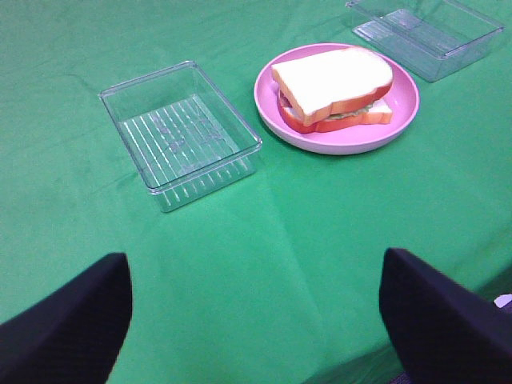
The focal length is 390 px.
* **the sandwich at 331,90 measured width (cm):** 14.4
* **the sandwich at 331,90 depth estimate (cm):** 48.1
